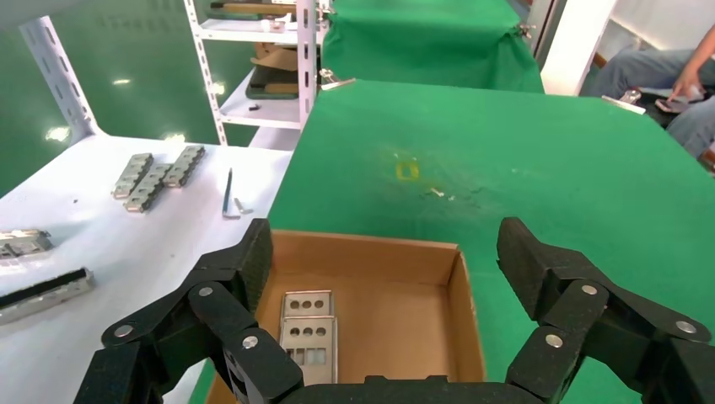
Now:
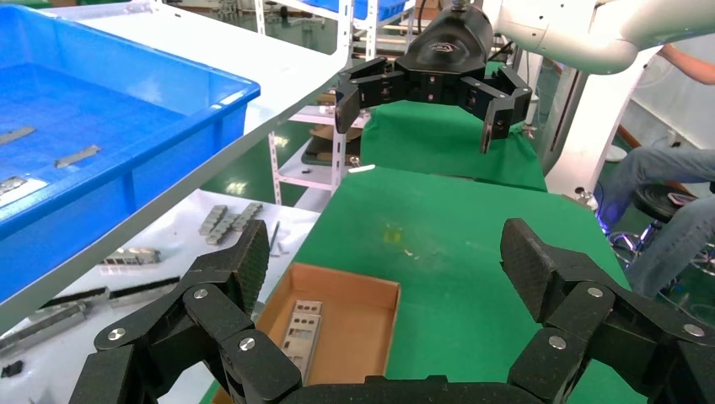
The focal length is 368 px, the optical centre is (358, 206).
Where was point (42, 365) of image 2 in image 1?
out of view
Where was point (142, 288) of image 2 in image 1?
[22, 294]
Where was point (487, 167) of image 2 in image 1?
[478, 80]
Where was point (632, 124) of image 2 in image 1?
hidden
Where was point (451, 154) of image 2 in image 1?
[434, 68]
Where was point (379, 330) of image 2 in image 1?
[434, 324]
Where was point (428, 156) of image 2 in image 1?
[406, 73]
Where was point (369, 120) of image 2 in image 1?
[329, 32]
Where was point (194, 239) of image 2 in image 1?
[106, 207]
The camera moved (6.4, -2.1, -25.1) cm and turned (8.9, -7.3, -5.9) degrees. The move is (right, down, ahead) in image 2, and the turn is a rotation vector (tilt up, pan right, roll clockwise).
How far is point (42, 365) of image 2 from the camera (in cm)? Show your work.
Match in image 1: out of view, so can't triangulate
Depth by eye: about 58.6 cm
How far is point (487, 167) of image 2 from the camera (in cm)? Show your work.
Match in image 1: (478, 80)
Lens distortion: small
Without the rotation = (478, 80) rotated by (-8.9, 7.3, 5.9) degrees = (536, 152)
Shift in x = 536 - 487 = 49 px
Pixels from centre = 536 - 358 = 178 px
Depth = (focal length * move right - pixels from centre * move ahead) / shift = (368 * 6.4 - 178 * (-25.1)) / 49 = (2355.2 - (-4467.8)) / 49 = 6823 / 49 = 139.2 cm
